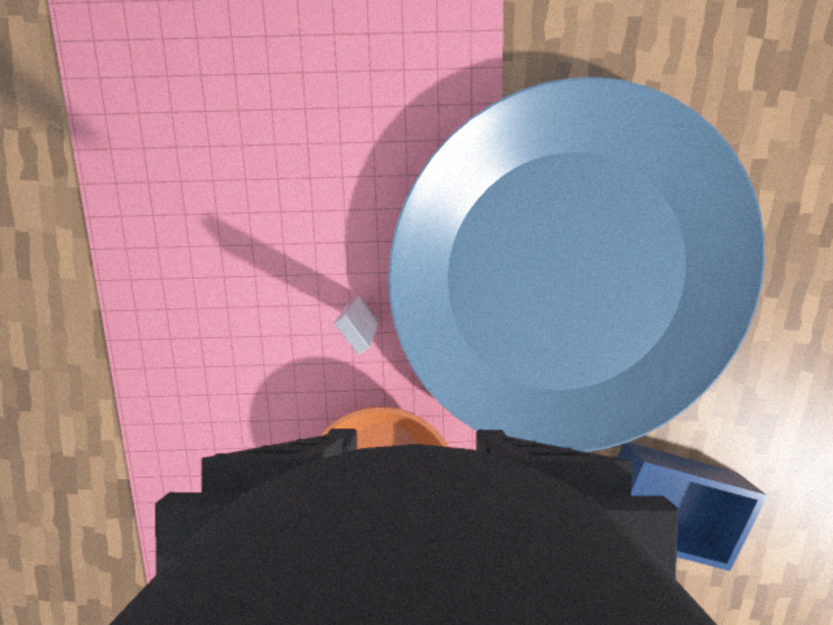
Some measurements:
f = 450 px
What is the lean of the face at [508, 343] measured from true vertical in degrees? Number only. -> 90
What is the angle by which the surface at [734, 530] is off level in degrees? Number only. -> 89
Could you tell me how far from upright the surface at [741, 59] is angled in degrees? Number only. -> 90
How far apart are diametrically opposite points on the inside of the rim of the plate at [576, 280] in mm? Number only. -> 214
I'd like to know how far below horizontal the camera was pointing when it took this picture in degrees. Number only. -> 79
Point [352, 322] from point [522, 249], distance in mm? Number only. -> 116
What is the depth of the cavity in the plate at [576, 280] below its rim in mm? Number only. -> 17
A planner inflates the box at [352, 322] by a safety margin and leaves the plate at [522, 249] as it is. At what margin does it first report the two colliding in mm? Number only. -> 11
